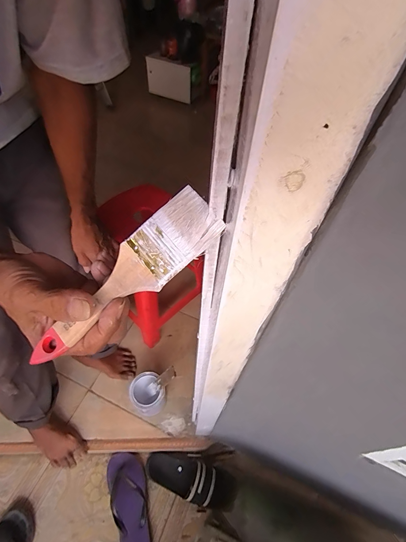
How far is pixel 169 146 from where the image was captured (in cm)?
230.6

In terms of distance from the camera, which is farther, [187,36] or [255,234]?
[187,36]

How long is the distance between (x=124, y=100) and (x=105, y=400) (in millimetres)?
2222

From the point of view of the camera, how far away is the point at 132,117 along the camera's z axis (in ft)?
7.368

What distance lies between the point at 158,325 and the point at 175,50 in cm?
209.4

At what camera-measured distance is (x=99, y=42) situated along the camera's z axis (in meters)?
0.271

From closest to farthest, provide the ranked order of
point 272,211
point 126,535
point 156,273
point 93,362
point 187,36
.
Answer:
point 272,211 < point 156,273 < point 126,535 < point 93,362 < point 187,36

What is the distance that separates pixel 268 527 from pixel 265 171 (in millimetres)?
898

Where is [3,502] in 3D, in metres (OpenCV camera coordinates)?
(-0.581, 0.672, 0.832)

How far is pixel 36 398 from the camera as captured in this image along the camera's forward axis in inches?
29.13

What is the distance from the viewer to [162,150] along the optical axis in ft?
7.536

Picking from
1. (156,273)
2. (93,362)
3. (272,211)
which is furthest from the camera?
(93,362)

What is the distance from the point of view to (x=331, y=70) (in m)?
0.089

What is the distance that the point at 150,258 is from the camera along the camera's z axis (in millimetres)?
210

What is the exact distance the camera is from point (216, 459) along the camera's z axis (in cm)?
91.3

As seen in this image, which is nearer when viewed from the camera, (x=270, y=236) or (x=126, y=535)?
(x=270, y=236)

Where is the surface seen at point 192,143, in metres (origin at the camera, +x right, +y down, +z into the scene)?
(-0.085, -1.046, 2.302)

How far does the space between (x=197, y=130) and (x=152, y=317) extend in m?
1.858

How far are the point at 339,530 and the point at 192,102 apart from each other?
100.10 inches

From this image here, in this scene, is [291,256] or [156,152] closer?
[291,256]

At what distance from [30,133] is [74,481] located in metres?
0.963

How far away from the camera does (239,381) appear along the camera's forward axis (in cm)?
39.4

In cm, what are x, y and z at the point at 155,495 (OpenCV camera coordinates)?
(-14.2, 66.9, 86.0)
